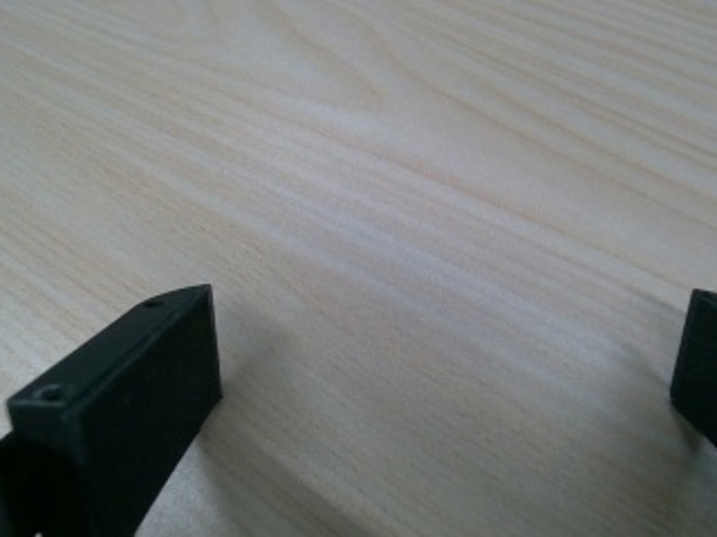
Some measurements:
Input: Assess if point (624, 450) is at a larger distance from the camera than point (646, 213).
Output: no
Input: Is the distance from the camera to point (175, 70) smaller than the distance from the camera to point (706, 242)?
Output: no
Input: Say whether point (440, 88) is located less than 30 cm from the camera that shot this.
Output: yes
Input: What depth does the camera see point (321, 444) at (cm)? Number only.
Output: 9.4
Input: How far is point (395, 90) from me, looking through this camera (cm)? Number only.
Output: 13.7
